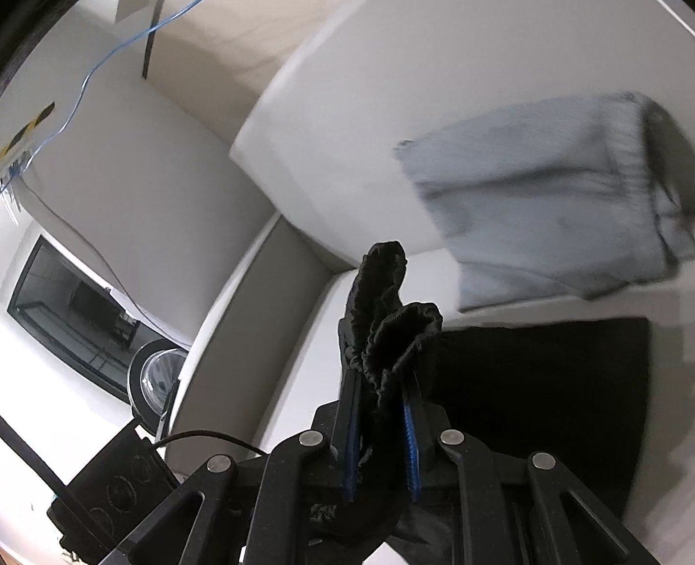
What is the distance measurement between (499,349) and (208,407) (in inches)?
23.38

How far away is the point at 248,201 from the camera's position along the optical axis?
87.4 cm

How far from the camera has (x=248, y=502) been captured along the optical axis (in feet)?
0.20

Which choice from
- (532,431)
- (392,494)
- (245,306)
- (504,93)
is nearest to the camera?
(392,494)

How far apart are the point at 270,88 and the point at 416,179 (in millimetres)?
328

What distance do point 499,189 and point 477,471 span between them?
32.6 centimetres

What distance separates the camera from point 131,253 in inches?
27.18

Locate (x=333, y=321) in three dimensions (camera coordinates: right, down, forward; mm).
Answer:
(-28, 78, 611)

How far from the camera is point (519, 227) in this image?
0.31 m

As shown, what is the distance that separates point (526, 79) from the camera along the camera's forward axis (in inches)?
9.28

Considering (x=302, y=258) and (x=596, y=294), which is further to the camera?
(x=302, y=258)

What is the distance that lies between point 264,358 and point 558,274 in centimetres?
60.9

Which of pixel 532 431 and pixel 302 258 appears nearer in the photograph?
pixel 532 431

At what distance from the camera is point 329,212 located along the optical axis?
624mm

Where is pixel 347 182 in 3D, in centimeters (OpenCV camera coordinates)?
(-0.1, -18.1, 52.6)

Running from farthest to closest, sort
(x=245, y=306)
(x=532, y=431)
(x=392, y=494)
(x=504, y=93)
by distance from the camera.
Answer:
(x=245, y=306), (x=504, y=93), (x=532, y=431), (x=392, y=494)

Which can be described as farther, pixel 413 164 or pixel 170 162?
pixel 170 162

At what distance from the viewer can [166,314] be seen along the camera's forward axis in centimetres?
74.5

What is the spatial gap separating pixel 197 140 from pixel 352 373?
3.157 ft

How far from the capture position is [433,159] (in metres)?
0.32

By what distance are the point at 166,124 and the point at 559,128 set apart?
997 mm

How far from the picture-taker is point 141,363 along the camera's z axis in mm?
1092

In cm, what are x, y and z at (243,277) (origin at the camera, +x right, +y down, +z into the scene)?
(-23.8, -1.5, 66.4)
